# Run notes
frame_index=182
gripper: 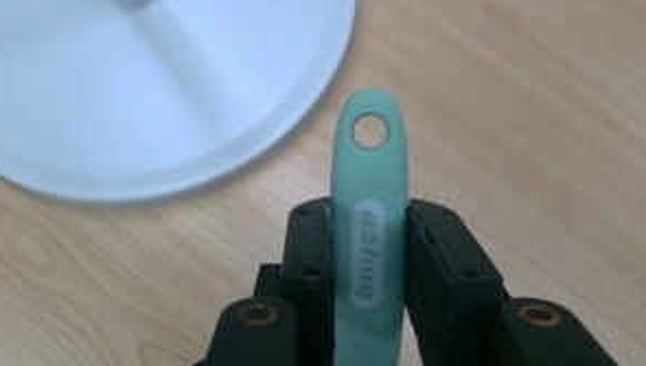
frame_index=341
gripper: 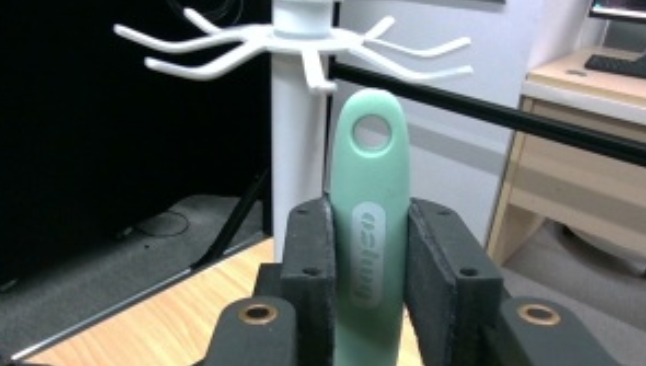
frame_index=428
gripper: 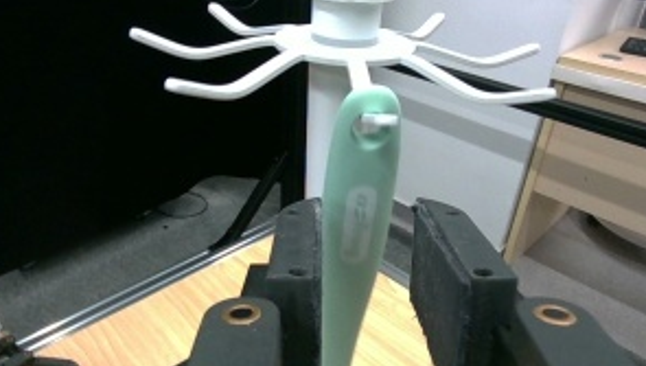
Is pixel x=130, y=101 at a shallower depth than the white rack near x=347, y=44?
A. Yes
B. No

B.

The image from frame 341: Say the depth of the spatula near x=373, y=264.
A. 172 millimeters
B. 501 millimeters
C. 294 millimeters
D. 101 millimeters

D.

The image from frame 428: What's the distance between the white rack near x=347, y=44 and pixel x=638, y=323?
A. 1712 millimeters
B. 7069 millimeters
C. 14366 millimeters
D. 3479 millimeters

A.

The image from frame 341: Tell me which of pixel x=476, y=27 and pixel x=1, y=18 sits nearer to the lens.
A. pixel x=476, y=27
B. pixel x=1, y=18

B.

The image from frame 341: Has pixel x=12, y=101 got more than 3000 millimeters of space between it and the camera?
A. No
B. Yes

A.

